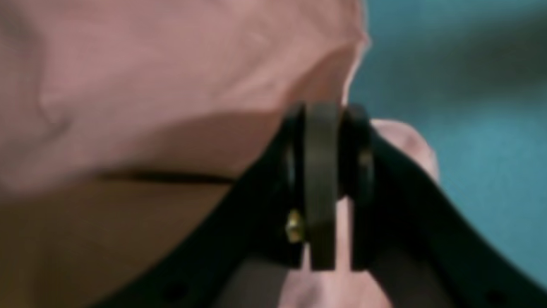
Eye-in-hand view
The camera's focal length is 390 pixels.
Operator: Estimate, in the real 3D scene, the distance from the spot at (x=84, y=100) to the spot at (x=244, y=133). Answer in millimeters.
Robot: Going straight from the spot at (x=84, y=100) to the spot at (x=244, y=133) covers 66 millimeters.
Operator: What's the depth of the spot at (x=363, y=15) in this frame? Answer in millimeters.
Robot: The spot at (x=363, y=15) lies at roughly 158 millimeters from the camera.
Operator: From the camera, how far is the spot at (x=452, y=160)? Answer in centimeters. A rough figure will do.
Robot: Measured from the camera, the spot at (x=452, y=160) is 16 centimeters away.
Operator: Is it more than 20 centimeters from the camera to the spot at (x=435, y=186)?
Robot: nope
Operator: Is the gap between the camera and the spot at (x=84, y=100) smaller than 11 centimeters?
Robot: nope
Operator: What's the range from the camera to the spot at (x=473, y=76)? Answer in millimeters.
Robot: The distance from the camera to the spot at (x=473, y=76) is 157 millimeters.
